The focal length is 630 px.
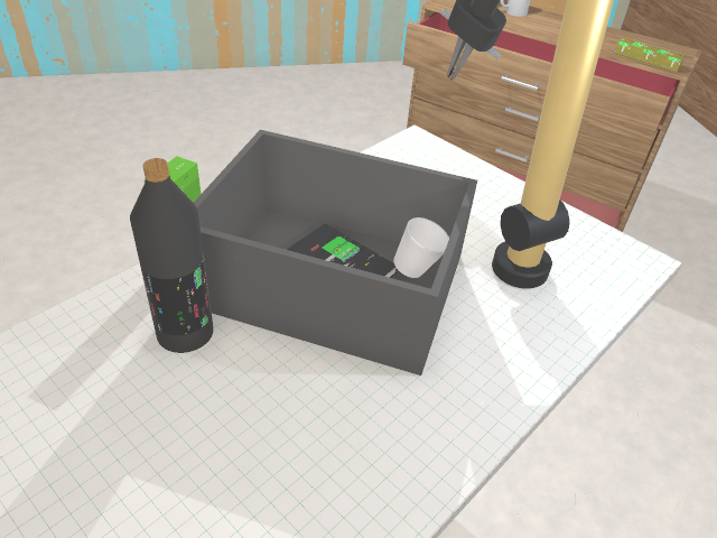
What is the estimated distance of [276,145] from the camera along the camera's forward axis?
1142mm

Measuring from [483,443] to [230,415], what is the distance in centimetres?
35.8

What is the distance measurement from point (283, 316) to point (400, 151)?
607mm

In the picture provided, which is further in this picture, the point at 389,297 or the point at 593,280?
the point at 593,280

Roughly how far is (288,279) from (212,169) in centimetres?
200.7

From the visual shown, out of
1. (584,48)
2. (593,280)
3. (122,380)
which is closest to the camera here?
(584,48)

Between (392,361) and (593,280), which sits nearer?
(392,361)

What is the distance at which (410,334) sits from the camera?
91.8 centimetres

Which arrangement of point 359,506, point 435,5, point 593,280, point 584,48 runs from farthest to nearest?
point 435,5 → point 593,280 → point 584,48 → point 359,506

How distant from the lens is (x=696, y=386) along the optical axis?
81.40 inches

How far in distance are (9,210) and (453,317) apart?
7.006 ft

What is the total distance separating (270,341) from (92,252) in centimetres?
161.0

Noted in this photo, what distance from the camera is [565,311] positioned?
109.3 centimetres

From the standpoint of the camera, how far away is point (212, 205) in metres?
1.013

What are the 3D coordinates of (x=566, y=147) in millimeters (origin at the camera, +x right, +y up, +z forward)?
(317, 185, 967)

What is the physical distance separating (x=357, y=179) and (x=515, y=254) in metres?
0.308

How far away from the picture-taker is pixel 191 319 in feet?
3.062

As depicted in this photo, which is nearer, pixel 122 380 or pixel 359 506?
pixel 359 506

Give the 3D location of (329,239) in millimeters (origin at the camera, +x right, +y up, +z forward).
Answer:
(-52, 54, 1162)

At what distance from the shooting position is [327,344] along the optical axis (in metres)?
0.993

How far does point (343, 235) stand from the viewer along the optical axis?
1.172 metres

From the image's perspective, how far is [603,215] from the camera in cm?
233.1

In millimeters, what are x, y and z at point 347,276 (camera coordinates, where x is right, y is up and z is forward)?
(-15, -10, 884)
